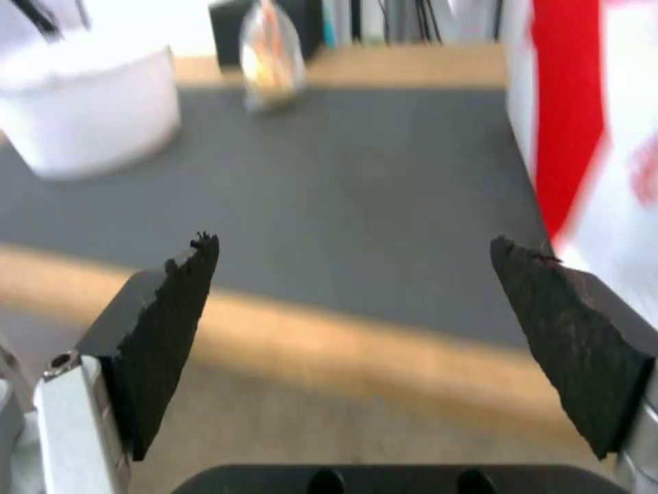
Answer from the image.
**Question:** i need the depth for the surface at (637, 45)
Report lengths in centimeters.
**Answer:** Along the camera's viewing axis, the surface at (637, 45) is 14.3cm out.

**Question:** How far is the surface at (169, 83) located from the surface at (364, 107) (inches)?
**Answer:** Going straight from the surface at (169, 83) to the surface at (364, 107) covers 10.5in.

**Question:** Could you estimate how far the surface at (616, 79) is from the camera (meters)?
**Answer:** The range from the camera to the surface at (616, 79) is 0.152m.

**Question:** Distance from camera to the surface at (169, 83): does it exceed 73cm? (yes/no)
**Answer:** No

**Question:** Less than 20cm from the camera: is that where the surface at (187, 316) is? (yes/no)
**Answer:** Yes

